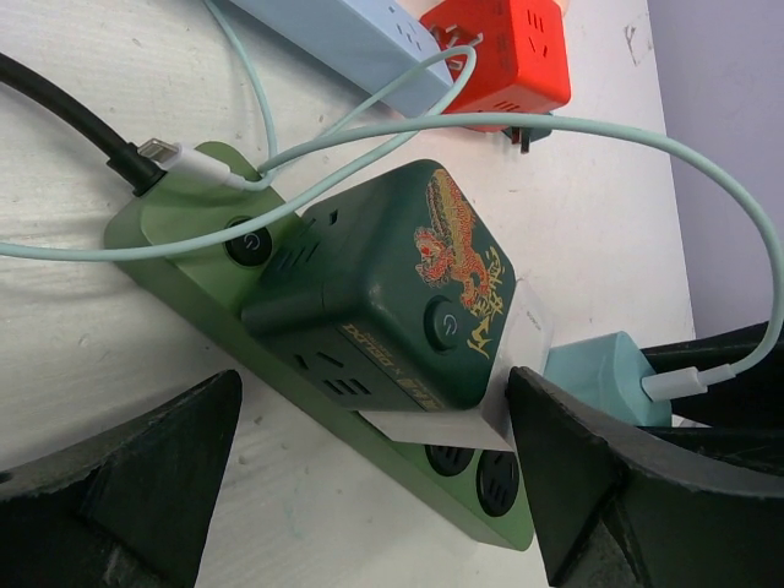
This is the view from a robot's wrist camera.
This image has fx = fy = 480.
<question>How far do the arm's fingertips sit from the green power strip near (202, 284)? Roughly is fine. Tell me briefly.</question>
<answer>Around 6 centimeters, I'd say.</answer>
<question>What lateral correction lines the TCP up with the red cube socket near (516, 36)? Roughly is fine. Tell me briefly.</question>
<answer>Maybe 7 centimeters right.</answer>
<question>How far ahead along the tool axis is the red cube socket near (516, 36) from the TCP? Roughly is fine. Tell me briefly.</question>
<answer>17 centimeters more.</answer>
